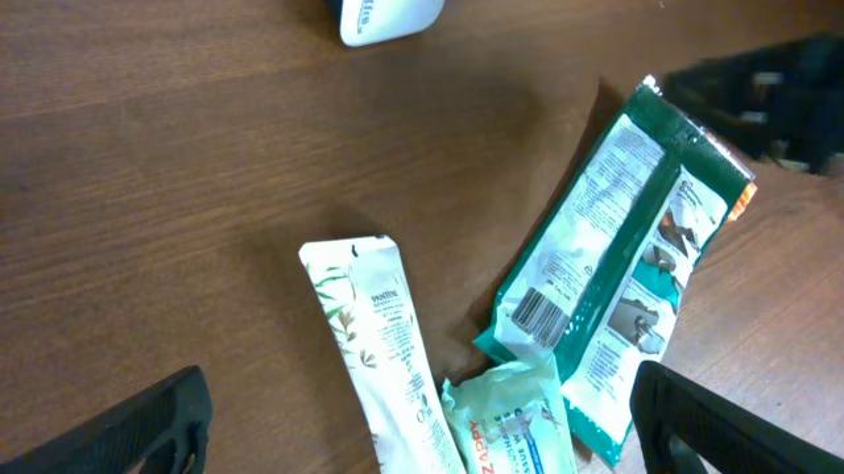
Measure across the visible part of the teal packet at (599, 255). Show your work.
Real size ≈ 12.1 cm
Endpoints: (542, 226), (681, 296)
Size in the image = √((681 − 542)² + (296 − 226)²) = 156 px
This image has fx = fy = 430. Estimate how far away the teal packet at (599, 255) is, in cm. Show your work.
Depth = focal length × real size / size in the image = 430 × 12.1 / 156 = 33.4 cm
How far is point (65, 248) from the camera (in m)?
0.225
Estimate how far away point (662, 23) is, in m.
0.472
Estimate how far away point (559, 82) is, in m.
0.389
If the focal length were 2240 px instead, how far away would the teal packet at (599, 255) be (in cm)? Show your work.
Depth = focal length × real size / size in the image = 2240 × 12.1 / 156 = 173.7 cm
